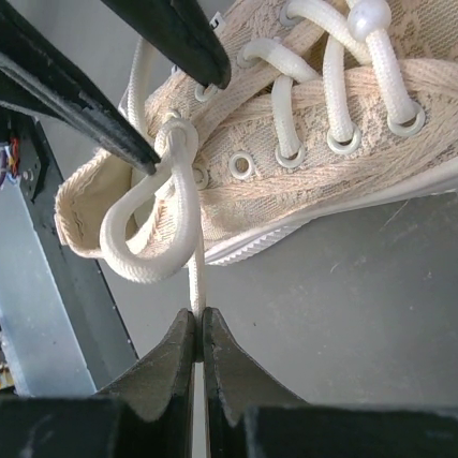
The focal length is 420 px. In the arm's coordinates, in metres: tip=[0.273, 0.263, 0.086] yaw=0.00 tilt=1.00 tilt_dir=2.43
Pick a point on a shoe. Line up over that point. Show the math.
Shoe: pixel (424, 97)
Spot straight below the gripper: (323, 275)
Error right in the picture ≈ 0.059 m
Error up in the picture ≈ 0.071 m
Picture right, in the arm's axes = (cos(yaw), sin(yaw)) = (cos(0.00), sin(0.00)) = (1.000, 0.000)
Picture up, in the arm's axes = (-sin(yaw), cos(yaw)) = (0.000, 1.000)
Move = error right * picture right + error up * picture up = 0.059 * (1.000, 0.000) + 0.071 * (0.000, 1.000) = (0.059, 0.071) m
New position = tip + move = (0.273, 0.263) + (0.059, 0.071) = (0.332, 0.334) m
Length of the move = sqrt(0.059^2 + 0.071^2) = 0.092 m
Lined up already (within 0.02 m)? 0.092 >= 0.02, so no
